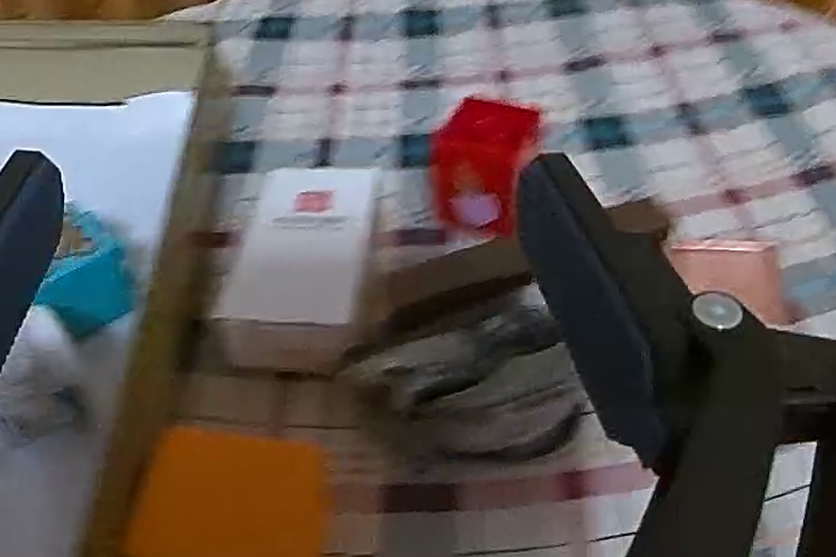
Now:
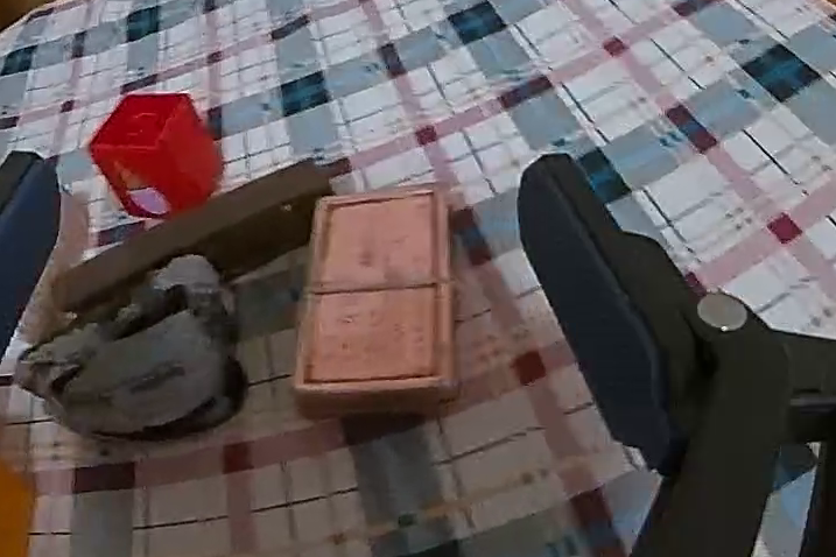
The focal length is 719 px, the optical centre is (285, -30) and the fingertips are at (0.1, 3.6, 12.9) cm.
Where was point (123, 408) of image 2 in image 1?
[498, 426]
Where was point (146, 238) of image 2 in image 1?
[496, 248]
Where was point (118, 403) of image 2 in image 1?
[497, 421]
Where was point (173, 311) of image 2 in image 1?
[557, 330]
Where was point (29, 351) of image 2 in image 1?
[358, 354]
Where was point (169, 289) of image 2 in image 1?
[538, 307]
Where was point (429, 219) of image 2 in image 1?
[764, 277]
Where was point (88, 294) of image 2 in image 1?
[427, 298]
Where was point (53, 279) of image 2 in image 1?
[385, 275]
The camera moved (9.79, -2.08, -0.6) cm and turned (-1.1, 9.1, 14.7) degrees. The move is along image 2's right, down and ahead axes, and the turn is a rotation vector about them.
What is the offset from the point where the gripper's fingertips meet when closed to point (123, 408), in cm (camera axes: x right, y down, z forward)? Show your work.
In image 1: (498, 426)
Lens distortion: too large to triangulate
Depth ≈ 16.2 cm
Right of the camera ≈ -4.3 cm
Down from the camera ≈ 11.7 cm
From the fingertips = (right, down, depth) - fingertips = (-4.3, 11.7, 16.2) - (0.1, 3.6, 12.9) = (-4.4, 8.1, 3.3) cm
If I closed now, would that point be between the fingertips? no
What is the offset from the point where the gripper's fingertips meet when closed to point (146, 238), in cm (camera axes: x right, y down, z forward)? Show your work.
In image 1: (496, 248)
Lens distortion: too large to triangulate
Depth ≈ 22.3 cm
Right of the camera ≈ -4.6 cm
Down from the camera ≈ 8.9 cm
From the fingertips = (right, down, depth) - fingertips = (-4.6, 8.9, 22.3) - (0.1, 3.6, 12.9) = (-4.7, 5.3, 9.4) cm
If I closed now, would that point be between the fingertips? no
